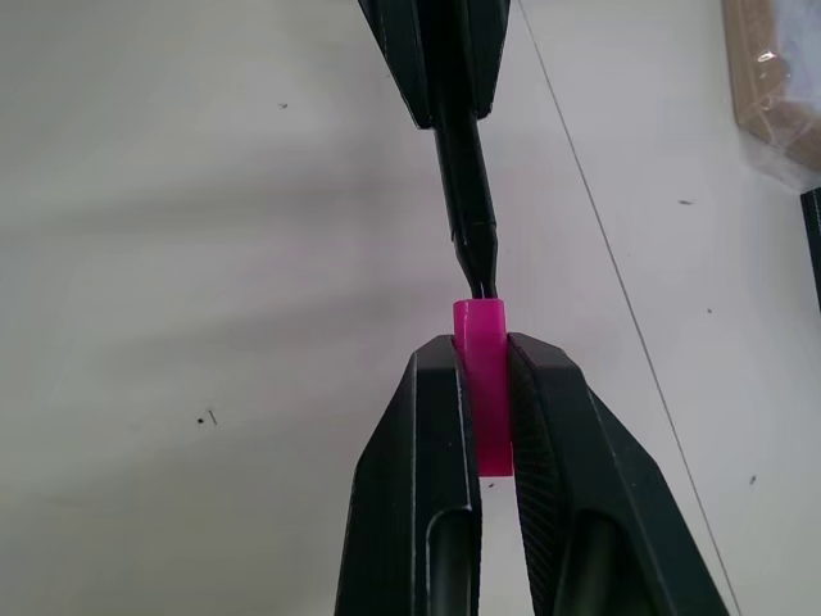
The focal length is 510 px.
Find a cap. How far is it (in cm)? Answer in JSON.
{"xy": [482, 384], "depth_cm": 9.2}
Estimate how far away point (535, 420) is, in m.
0.071
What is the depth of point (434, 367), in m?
0.079
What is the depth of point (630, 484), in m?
0.062
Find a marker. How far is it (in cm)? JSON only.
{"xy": [463, 193], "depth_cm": 10.8}
